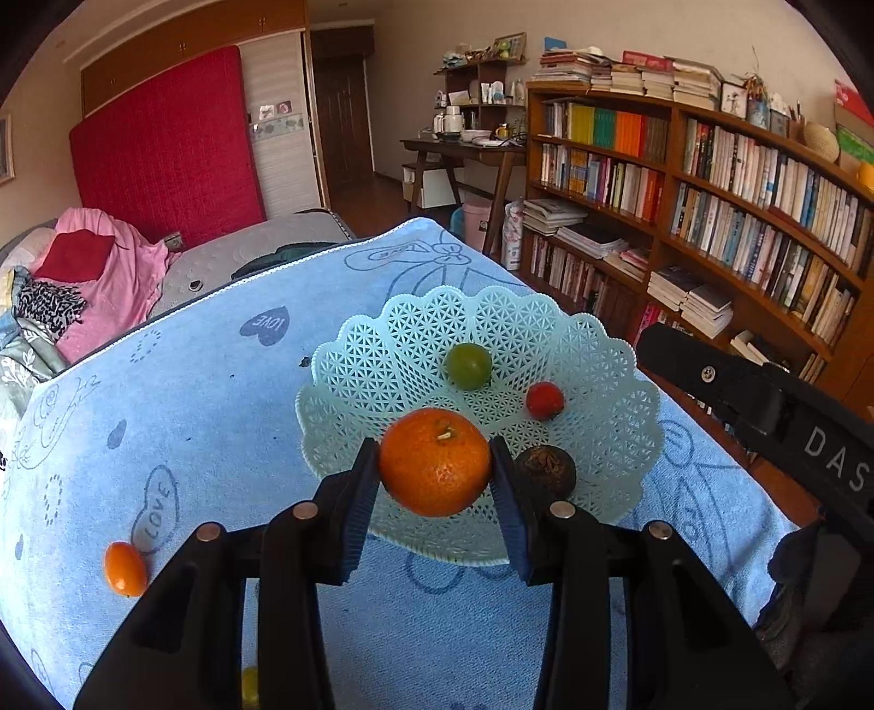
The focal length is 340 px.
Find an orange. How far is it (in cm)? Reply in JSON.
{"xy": [435, 459], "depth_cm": 9.8}
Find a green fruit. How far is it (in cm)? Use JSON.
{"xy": [468, 361], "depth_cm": 24.2}
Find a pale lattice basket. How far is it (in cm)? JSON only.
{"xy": [381, 371], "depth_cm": 24.7}
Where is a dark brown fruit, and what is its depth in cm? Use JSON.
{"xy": [547, 464], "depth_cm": 17.0}
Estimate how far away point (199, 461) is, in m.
0.21
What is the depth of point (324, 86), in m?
3.59
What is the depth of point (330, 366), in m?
0.21
